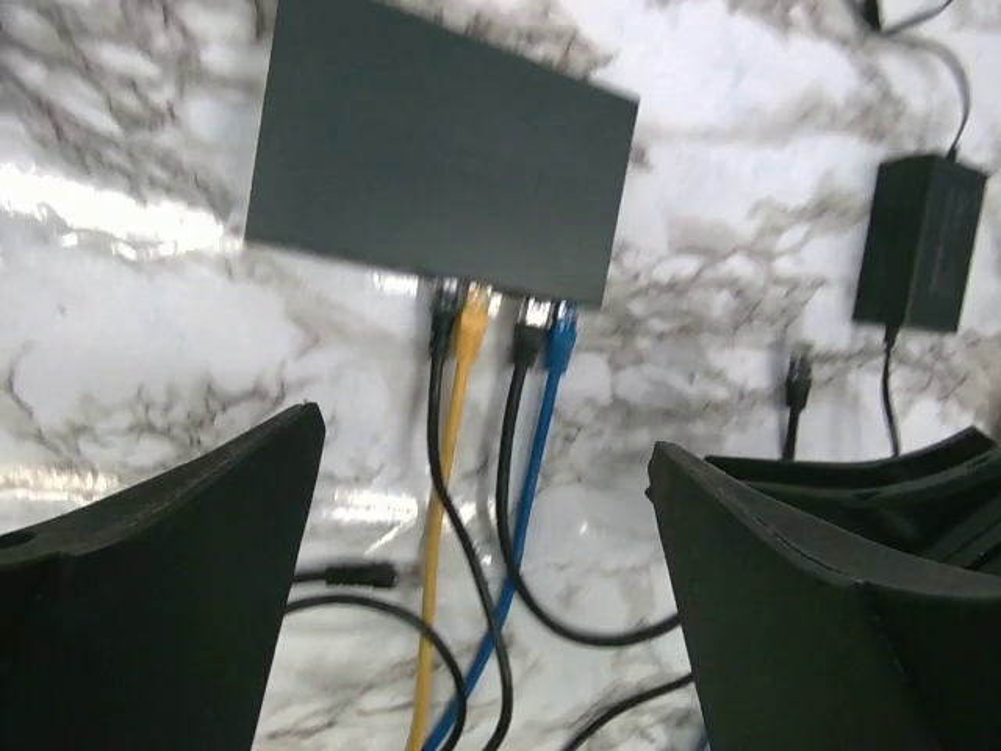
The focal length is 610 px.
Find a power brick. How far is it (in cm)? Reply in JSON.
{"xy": [923, 243], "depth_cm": 36.5}
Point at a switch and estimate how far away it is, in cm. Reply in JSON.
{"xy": [438, 149], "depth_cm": 24.7}
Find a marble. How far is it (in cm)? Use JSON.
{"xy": [157, 329], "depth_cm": 23.8}
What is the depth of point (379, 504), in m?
0.285
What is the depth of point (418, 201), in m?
0.247
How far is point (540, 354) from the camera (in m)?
0.307
